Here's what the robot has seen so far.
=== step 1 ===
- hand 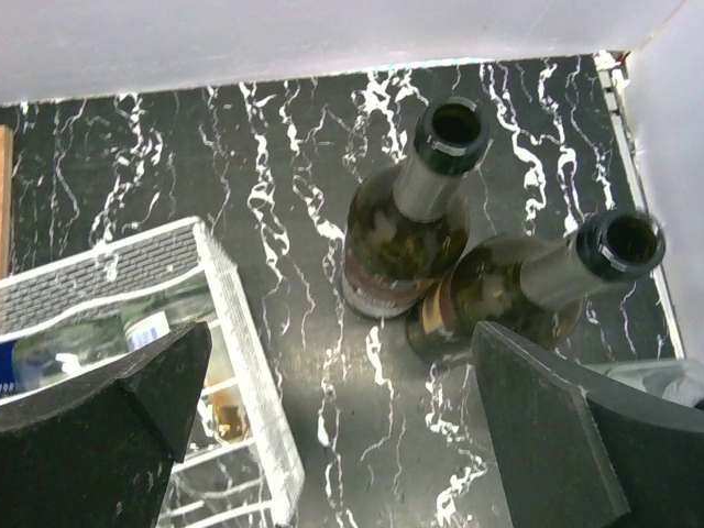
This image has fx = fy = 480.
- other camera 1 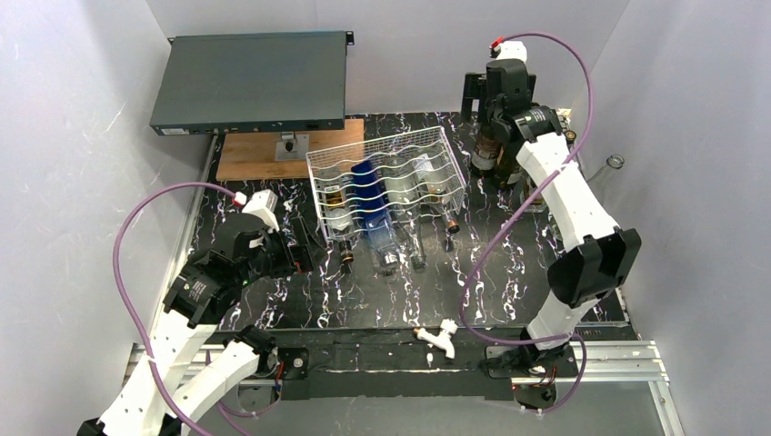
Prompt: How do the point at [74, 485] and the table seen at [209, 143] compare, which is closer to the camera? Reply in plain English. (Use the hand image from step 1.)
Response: Checking the point at [74, 485] against the table seen at [209, 143], the one with less depth is the point at [74, 485].

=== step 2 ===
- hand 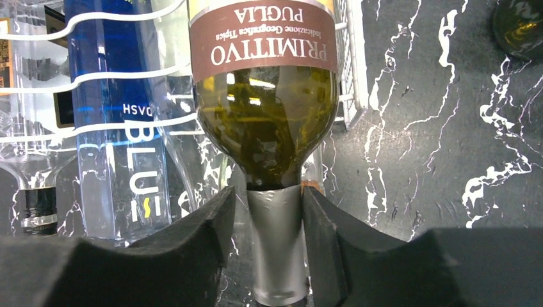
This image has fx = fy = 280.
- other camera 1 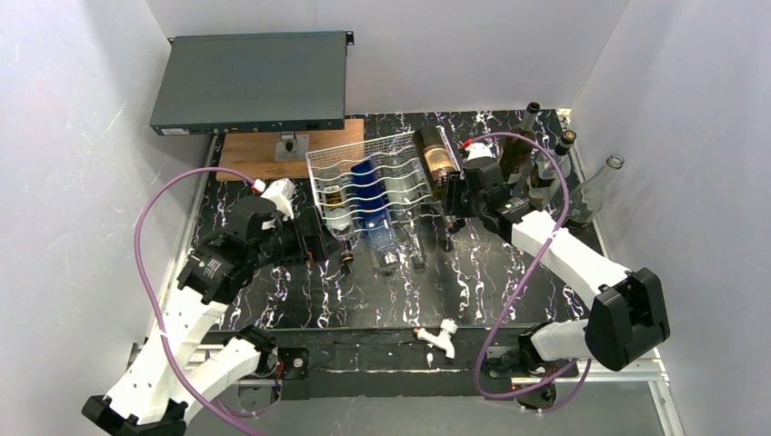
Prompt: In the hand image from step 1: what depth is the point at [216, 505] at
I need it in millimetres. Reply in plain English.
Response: The depth of the point at [216, 505] is 406 millimeters.

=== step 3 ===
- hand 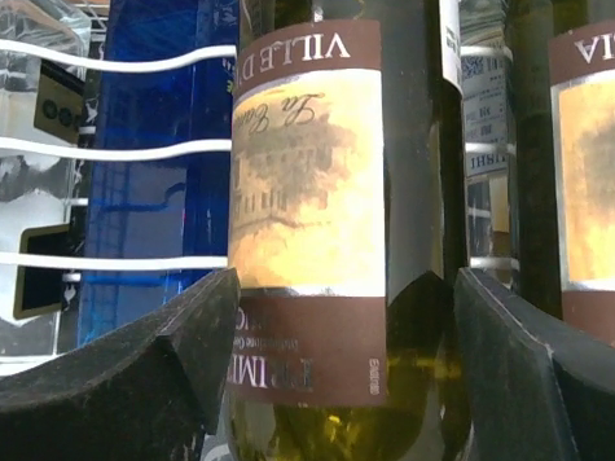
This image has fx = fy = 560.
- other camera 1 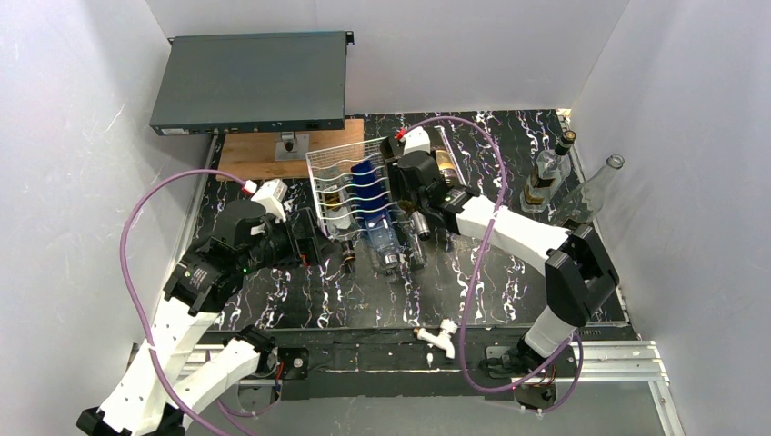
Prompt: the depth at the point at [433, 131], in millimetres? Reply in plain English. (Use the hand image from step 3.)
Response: The z-distance from the camera to the point at [433, 131] is 148 millimeters.

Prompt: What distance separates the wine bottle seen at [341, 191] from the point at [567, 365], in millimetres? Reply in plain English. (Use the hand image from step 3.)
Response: The segment joining the wine bottle seen at [341, 191] and the point at [567, 365] has a length of 74 millimeters.

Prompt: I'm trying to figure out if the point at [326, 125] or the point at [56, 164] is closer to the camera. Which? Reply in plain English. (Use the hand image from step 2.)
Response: Weighing the point at [326, 125] against the point at [56, 164] for camera distance, the nearer is the point at [326, 125].

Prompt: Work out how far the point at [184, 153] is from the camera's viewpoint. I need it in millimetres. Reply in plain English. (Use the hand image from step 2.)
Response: The camera sees the point at [184, 153] at a depth of 310 millimeters.

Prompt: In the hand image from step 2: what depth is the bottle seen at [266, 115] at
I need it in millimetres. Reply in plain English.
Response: The bottle seen at [266, 115] has a depth from the camera of 114 millimeters.

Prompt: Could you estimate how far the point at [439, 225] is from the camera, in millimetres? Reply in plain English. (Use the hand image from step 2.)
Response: The depth of the point at [439, 225] is 261 millimeters.

